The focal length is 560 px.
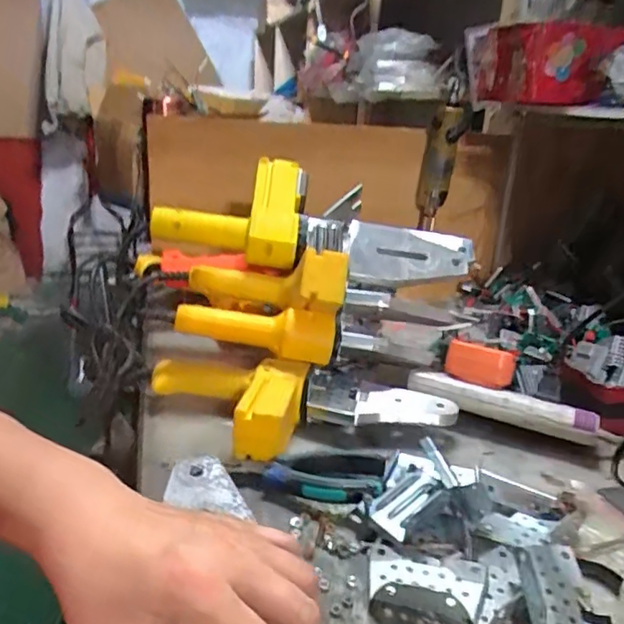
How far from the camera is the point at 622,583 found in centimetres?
37.0

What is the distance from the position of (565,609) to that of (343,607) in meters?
0.130

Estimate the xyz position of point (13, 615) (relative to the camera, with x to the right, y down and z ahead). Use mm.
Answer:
(-597, 609, 1119)

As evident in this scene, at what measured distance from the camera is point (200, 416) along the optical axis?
531 mm

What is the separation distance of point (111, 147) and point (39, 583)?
39.36 inches

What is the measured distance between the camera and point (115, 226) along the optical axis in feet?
9.076

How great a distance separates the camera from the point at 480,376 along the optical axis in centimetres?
53.0

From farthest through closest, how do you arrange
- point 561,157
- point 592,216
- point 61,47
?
1. point 61,47
2. point 592,216
3. point 561,157

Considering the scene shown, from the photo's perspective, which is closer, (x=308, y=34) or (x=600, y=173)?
(x=600, y=173)

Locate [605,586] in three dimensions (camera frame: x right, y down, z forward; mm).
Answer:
(193, 180, 367)

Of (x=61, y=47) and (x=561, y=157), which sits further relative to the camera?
(x=61, y=47)

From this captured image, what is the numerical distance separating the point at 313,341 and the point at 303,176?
0.189m

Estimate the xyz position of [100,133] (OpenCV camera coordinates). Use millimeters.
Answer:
(-540, -456, 1428)

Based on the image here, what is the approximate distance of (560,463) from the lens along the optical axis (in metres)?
0.497

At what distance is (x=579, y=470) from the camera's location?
48.8cm

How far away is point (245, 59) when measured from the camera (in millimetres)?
2359

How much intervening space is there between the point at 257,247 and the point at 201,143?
289 mm

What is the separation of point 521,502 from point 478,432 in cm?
10.4

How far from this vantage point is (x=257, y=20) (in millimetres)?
2263

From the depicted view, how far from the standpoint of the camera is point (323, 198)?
2.839 ft

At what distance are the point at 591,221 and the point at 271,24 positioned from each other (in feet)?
5.276

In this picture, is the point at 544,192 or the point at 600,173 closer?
the point at 600,173

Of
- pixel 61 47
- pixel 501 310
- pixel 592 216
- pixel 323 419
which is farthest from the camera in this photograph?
pixel 61 47
